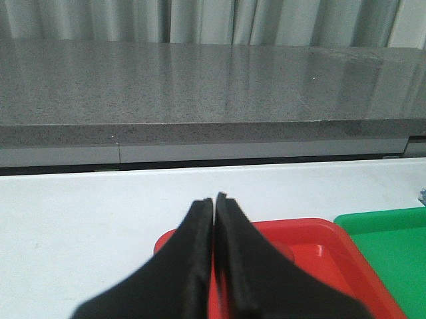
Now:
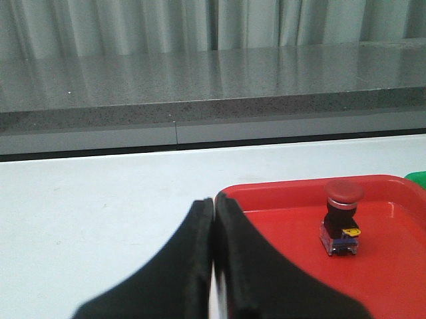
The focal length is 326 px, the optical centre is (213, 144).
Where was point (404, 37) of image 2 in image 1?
[351, 44]
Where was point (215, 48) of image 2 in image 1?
[167, 40]
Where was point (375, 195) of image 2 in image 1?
[307, 238]
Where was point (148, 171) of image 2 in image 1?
[86, 199]
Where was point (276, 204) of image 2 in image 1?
hidden
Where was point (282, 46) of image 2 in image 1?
[236, 44]
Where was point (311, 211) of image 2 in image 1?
hidden
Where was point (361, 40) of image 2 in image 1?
[311, 43]
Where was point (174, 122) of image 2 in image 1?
[117, 143]
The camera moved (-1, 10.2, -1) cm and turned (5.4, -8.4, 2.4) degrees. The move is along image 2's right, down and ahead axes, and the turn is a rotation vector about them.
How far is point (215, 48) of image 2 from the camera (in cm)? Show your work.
In image 1: (167, 40)
Lens distortion: small
Without the rotation = (167, 40) rotated by (-5.4, 8.4, -2.4) degrees = (212, 75)
Disparity in y = 75 - 48 = 27 px
Pixels from centre = 75 - 144 = -69 px
Depth = (focal length * move down - pixels from centre * move ahead) / disparity = (326 * 10.2 - (-69) * (-1)) / 27 = (3325.2 - 69) / 27 = 3256.2 / 27 = 120.6 cm
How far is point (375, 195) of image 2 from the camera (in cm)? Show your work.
In image 1: (307, 238)
Lens distortion: small
Without the rotation = (307, 238) rotated by (-5.4, 8.4, -2.4) degrees = (371, 273)
Disparity in y = 273 - 195 = 78 px
Pixels from centre = 273 - 144 = 129 px
Depth = (focal length * move down - pixels from centre * move ahead) / disparity = (326 * 10.2 - 129 * (-1)) / 78 = (3325.2 - (-129)) / 78 = 3454.2 / 78 = 44.3 cm
